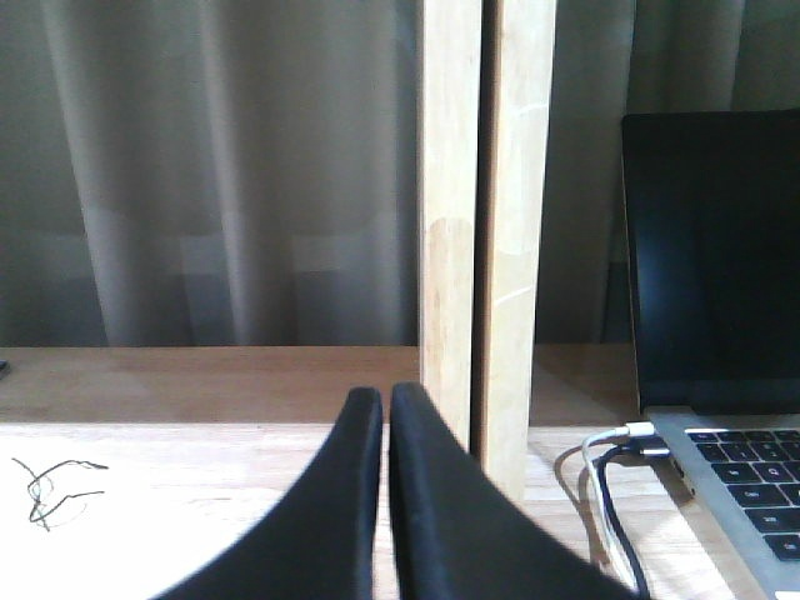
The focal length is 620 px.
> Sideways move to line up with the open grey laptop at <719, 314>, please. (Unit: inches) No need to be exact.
Approximately 10 inches right.
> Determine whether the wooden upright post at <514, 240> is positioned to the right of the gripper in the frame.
yes
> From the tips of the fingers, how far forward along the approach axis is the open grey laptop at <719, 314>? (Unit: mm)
Roughly 302 millimetres ahead of the tips.
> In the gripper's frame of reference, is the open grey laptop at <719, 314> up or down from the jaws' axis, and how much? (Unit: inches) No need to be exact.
It's 5 inches down in the gripper's frame.
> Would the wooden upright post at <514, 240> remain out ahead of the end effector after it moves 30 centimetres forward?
no
